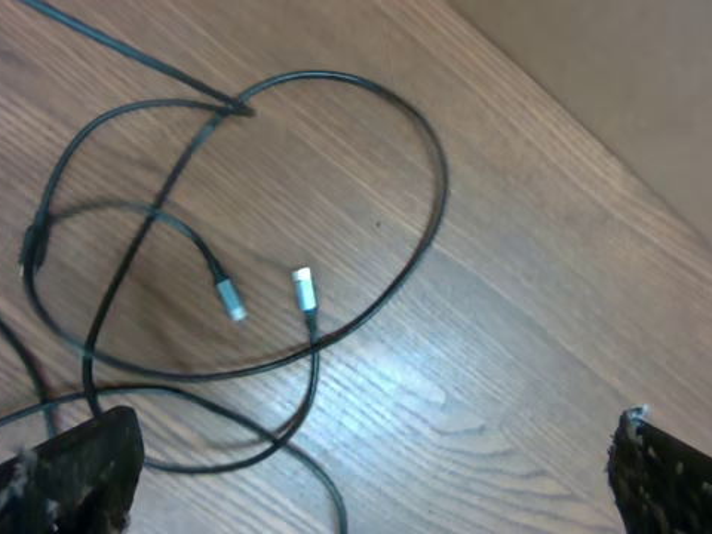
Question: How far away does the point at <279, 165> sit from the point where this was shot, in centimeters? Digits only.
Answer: 35.2

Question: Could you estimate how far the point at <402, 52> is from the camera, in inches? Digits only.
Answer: 15.0

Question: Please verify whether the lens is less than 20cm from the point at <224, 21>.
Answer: no

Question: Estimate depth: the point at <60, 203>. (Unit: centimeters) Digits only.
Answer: 32.2

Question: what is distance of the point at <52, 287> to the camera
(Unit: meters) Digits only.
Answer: 0.316

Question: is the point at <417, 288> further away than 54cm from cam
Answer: no

